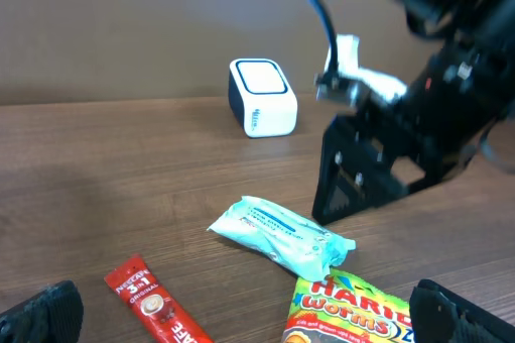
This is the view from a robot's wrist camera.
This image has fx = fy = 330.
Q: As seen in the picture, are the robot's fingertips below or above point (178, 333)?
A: Above.
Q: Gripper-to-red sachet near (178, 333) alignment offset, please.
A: Left by 52 mm / down by 135 mm.
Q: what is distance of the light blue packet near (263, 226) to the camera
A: Approximately 322 mm.
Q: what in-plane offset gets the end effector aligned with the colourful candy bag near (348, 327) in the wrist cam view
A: Right by 73 mm / down by 129 mm.
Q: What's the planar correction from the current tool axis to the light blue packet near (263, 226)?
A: Right by 14 mm / down by 109 mm.
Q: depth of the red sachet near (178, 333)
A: Approximately 242 mm.
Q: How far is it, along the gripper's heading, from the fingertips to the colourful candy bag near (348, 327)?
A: Approximately 98 mm.
